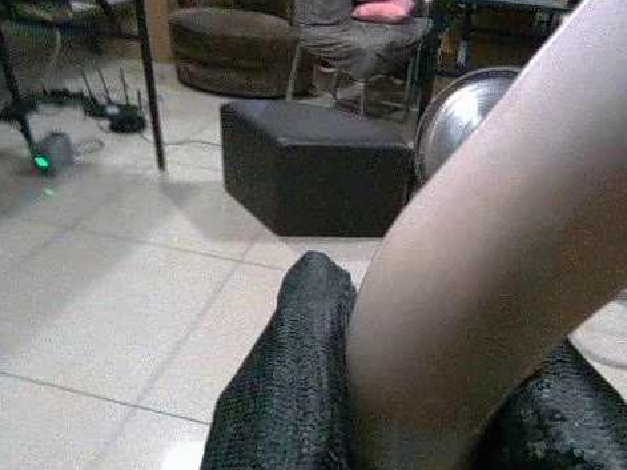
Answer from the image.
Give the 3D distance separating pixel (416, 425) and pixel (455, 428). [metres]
0.005 m
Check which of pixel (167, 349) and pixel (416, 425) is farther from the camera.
pixel (167, 349)
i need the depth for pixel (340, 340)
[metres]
0.072 m
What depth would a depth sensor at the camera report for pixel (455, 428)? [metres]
0.063 m
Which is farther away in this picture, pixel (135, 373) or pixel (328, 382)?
pixel (135, 373)
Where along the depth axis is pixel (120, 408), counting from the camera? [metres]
0.985 m
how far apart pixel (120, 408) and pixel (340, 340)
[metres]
1.020 m
